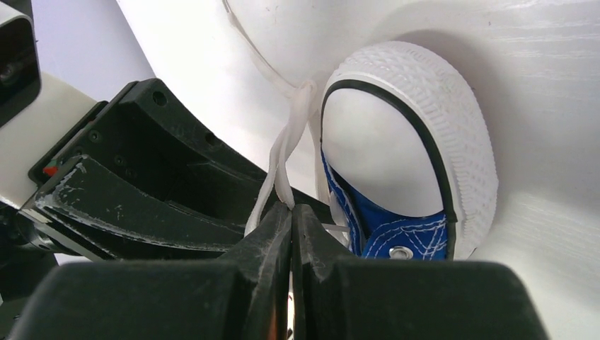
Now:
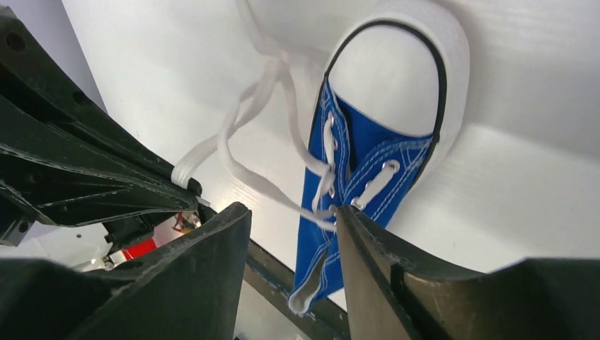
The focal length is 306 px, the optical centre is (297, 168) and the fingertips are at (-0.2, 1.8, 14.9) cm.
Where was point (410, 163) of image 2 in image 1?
[427, 248]
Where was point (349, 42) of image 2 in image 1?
[325, 106]
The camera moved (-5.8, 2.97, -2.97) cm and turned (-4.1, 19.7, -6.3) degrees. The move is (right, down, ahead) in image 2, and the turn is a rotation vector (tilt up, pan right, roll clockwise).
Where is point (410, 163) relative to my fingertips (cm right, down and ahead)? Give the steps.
In image 1: (427, 248)
Lens distortion: small
Corrected for the turn = (427, 248) rotated by (4.1, -19.7, 6.3) degrees = (306, 227)
Disparity in x = 306 - 410 = -104 px
Pixels from centre = 306 - 297 = 9 px
Depth = (focal length * move right - pixels from centre * move ahead) / disparity = (306 * (-5.8) - 9 * (-2.97)) / (-104) = (-1774.8 - (-26.73)) / (-104) = -1748.07 / (-104) = 16.8 cm
Right of the camera = (x - centre x) * depth / focal length = (410 - 297) * 16.8 / 306 = 6.2 cm
Down from the camera = (y - centre y) * depth / focal length = (163 - 168) * 16.8 / 306 = -0.3 cm
From the fingertips = (right, down, depth) - fingertips = (6.2, -0.3, 16.8) - (-0.2, 1.8, 14.9) = (6.4, -2.1, 1.9) cm
Would the fingertips close on that exact spot? no
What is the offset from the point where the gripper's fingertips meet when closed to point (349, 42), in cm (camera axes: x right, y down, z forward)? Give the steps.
In image 1: (325, 106)
Lens distortion: small
Corrected for the turn = (325, 106) rotated by (4.1, -19.7, 6.3) degrees = (226, 78)
Disparity in x = 226 - 349 = -123 px
Pixels from centre = 226 - 297 = -71 px
Depth = (focal length * move right - pixels from centre * move ahead) / disparity = (306 * (-5.8) - (-71) * (-2.97)) / (-123) = (-1774.8 - 210.87) / (-123) = -1985.67 / (-123) = 16.1 cm
Right of the camera = (x - centre x) * depth / focal length = (349 - 297) * 16.1 / 306 = 2.7 cm
Down from the camera = (y - centre y) * depth / focal length = (42 - 168) * 16.1 / 306 = -6.6 cm
From the fingertips = (right, down, depth) - fingertips = (2.7, -6.6, 16.1) - (-0.2, 1.8, 14.9) = (2.9, -8.4, 1.2) cm
Would the fingertips close on that exact spot? no
